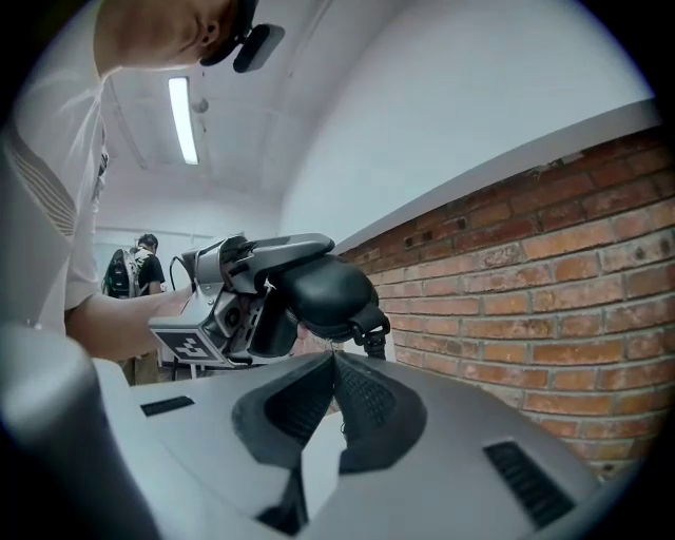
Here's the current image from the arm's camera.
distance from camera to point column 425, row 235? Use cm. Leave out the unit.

48.5

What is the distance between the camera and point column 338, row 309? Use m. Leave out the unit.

0.122

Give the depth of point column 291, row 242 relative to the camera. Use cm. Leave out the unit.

14.9

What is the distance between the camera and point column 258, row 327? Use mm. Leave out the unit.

146

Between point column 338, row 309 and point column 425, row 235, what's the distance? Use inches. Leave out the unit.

19.4

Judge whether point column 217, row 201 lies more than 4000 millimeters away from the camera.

Nope

